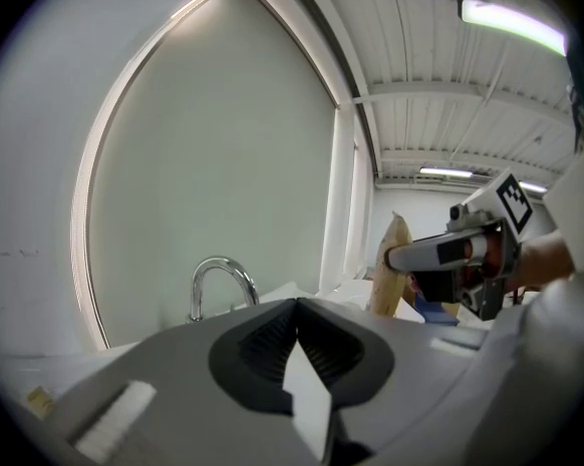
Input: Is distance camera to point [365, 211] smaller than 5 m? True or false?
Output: True
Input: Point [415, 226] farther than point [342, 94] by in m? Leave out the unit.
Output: 2.12
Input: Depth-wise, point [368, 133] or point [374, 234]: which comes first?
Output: point [368, 133]
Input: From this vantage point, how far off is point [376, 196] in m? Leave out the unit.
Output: 3.84
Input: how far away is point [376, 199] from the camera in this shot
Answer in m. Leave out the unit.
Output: 3.83
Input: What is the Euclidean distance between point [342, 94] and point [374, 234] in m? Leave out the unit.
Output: 3.41
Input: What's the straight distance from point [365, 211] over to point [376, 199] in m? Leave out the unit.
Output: 1.82
